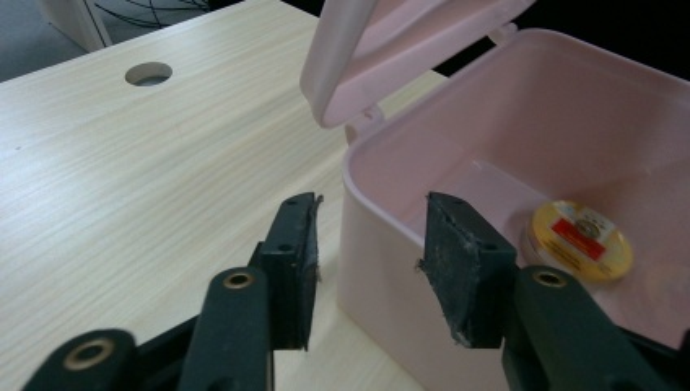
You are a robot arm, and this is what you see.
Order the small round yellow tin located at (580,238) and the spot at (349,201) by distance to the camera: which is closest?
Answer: spot at (349,201)
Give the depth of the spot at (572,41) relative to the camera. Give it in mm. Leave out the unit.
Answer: 246
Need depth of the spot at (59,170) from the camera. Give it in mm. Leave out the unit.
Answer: 295
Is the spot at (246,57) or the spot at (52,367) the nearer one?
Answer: spot at (52,367)
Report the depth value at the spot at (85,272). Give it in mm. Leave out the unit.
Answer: 240
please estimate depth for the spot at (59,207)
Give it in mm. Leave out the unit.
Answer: 272
